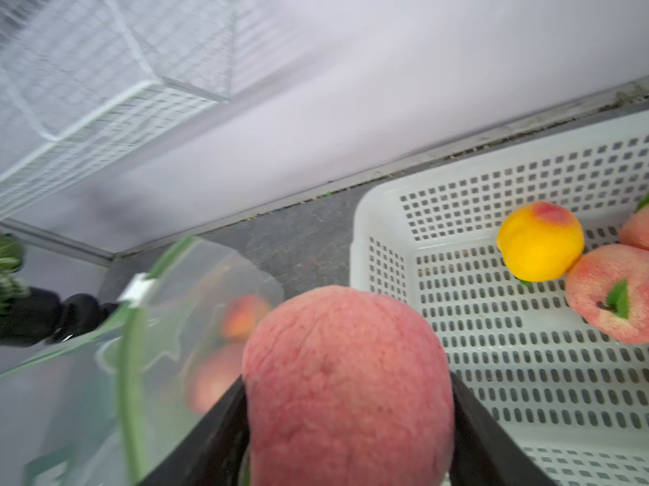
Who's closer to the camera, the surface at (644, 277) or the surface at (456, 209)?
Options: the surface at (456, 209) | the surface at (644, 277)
the surface at (644, 277)
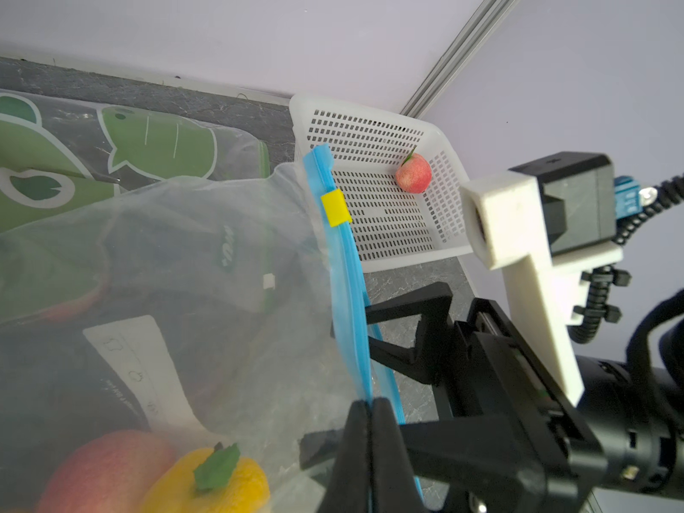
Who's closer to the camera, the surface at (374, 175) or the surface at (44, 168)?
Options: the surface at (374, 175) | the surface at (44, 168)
the surface at (44, 168)
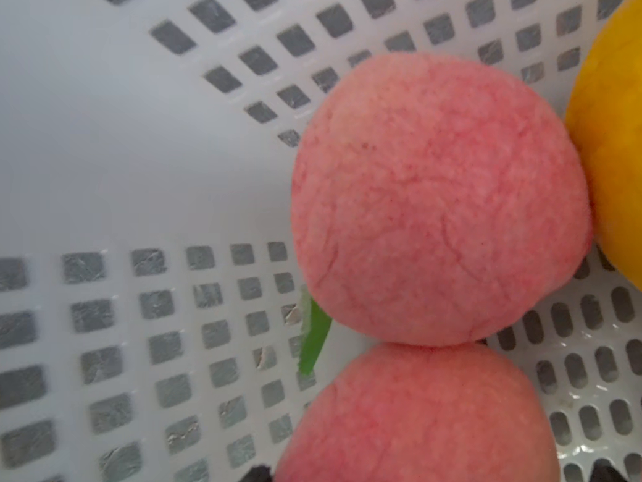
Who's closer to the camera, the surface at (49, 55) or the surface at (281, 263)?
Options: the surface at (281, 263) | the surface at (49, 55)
the surface at (49, 55)
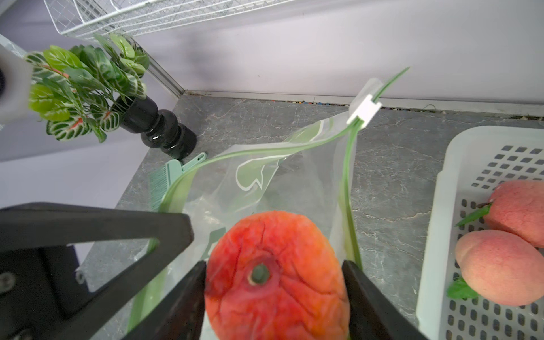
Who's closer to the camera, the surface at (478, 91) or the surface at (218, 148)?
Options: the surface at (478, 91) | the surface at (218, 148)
the surface at (478, 91)
